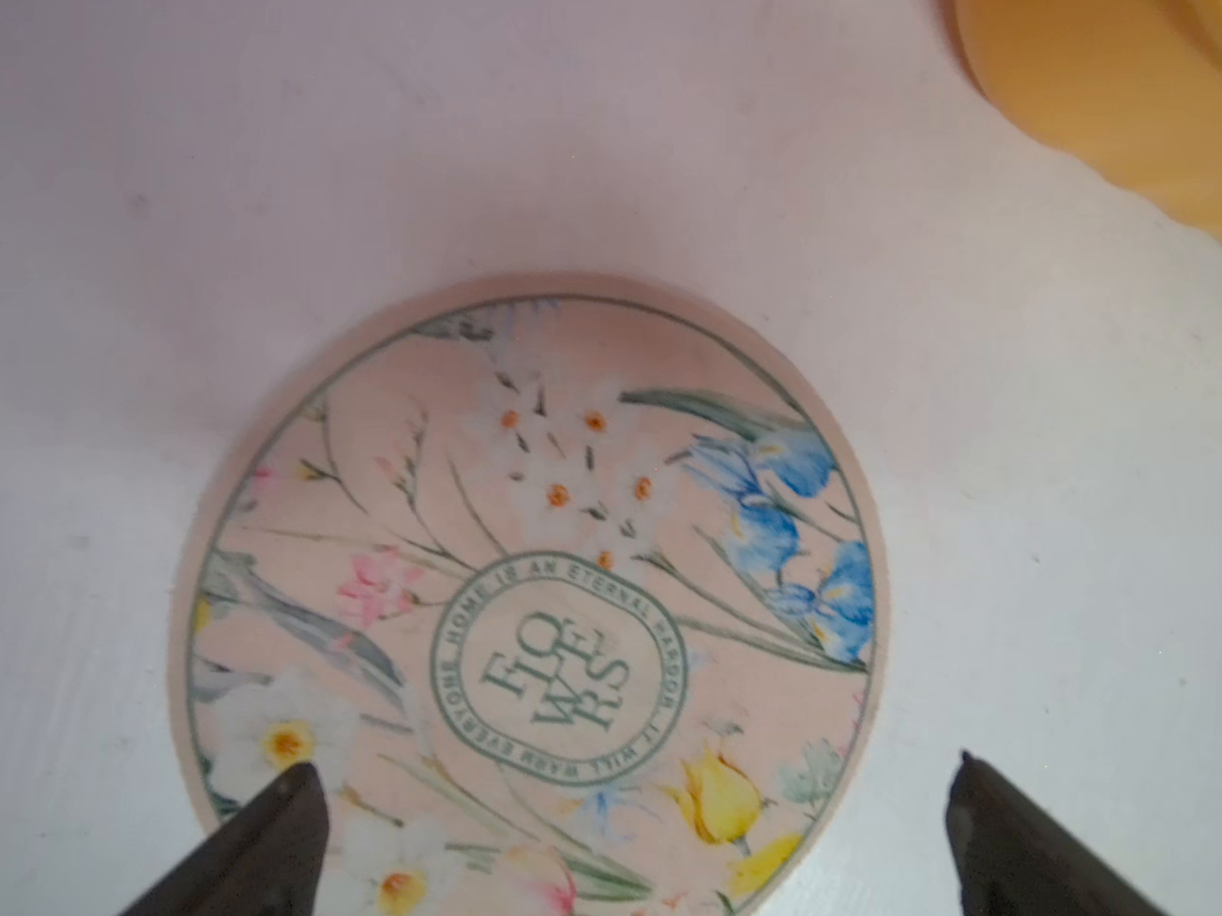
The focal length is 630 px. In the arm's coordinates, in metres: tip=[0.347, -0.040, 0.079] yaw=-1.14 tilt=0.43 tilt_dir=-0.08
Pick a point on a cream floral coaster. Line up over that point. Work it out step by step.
Cream floral coaster: pixel (525, 633)
Where the gripper would land: (571, 639)
Offset right in the picture ≈ -0.011 m
Offset up in the picture ≈ 0.003 m
Picture right, in the arm's axes = (cos(yaw), sin(yaw)) = (cos(-1.14), sin(-1.14)) = (0.418, -0.909)
Picture up, in the arm's axes = (-sin(yaw), cos(yaw)) = (0.909, 0.418)
Move = offset right × picture right + offset up × picture up = -0.011 × (0.418, -0.909) + 0.003 × (0.909, 0.418) = (-0.002, 0.011) m
New position = tip + move = (0.347, -0.040) + (-0.002, 0.011) = (0.345, -0.029) m
Length of the move = √((-0.002)² + 0.011²) = 0.011 m
Lined up already (within 0.02 m)? 0.011 < 0.02, so yes
